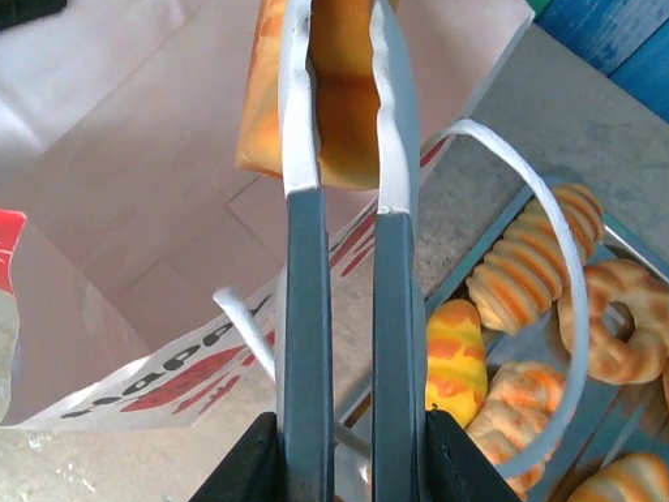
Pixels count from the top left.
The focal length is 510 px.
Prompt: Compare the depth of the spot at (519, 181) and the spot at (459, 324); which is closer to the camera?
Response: spot at (459, 324)

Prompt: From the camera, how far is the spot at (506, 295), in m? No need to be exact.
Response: 0.39

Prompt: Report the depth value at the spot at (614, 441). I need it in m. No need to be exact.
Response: 0.40

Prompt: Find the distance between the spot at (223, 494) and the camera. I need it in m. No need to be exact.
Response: 0.06

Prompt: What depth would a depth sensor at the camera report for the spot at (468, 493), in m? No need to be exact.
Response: 0.06

